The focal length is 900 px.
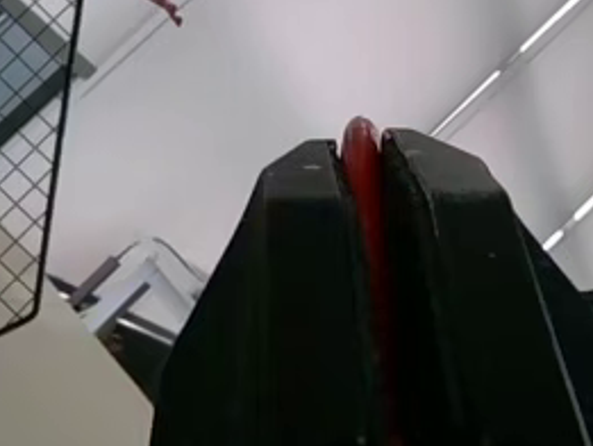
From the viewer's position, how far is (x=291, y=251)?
6.9cm

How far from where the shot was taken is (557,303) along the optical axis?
69 mm

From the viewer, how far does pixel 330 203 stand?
2.93 inches

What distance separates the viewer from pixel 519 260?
6.9cm
